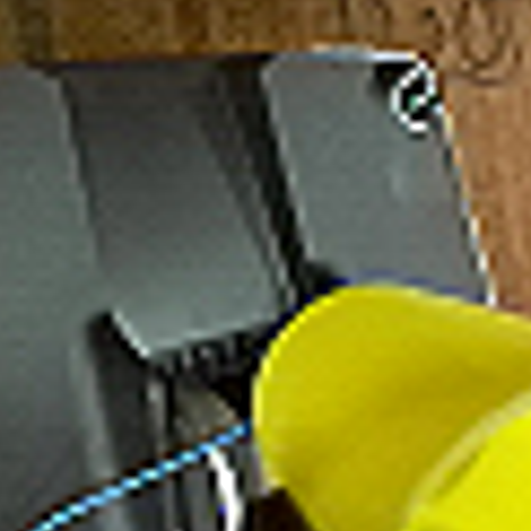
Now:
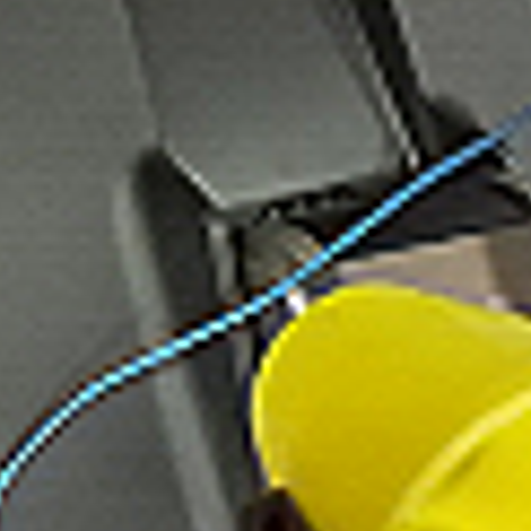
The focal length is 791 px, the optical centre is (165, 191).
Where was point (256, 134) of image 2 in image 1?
[178, 291]
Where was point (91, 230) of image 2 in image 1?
[53, 385]
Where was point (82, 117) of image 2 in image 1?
[49, 289]
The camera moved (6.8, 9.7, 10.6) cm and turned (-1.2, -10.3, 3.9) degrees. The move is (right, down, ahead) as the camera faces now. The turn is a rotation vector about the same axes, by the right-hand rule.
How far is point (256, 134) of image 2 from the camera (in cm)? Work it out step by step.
In image 1: (178, 291)
Lens distortion: small
With the camera's turn undone = (178, 291) rotated by (1.2, 10.3, -3.9) degrees = (328, 270)
Shift in y = 270 - 134 = 136 px
Pixels from centre = 270 - 191 = 79 px
Depth = (focal length × move down - pixels from centre × move ahead) / shift = (791 × 9.7 - 79 × 10.6) / 136 = (7672.7 - 837.4) / 136 = 6835.3 / 136 = 50.3 cm
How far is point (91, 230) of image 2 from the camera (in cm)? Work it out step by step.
In image 1: (53, 385)
Lens distortion: small
With the camera's turn undone = (53, 385) rotated by (1.2, 10.3, -3.9) degrees = (209, 368)
Shift in y = 368 - 230 = 138 px
Pixels from centre = 368 - 191 = 177 px
Depth = (focal length × move down - pixels from centre × move ahead) / shift = (791 × 9.7 - 177 × 10.6) / 138 = (7672.7 - 1876.2) / 138 = 5796.5 / 138 = 42.0 cm
